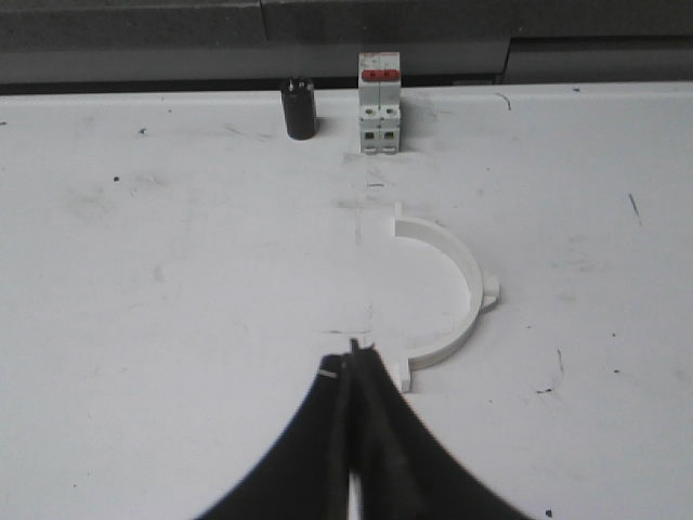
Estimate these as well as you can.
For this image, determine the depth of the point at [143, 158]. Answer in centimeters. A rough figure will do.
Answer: 49 cm.
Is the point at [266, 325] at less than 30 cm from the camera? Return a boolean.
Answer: False
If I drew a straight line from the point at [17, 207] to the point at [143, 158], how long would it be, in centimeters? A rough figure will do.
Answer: 11 cm.
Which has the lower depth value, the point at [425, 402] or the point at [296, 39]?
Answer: The point at [425, 402].
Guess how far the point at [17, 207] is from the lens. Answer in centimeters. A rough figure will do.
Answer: 47 cm.
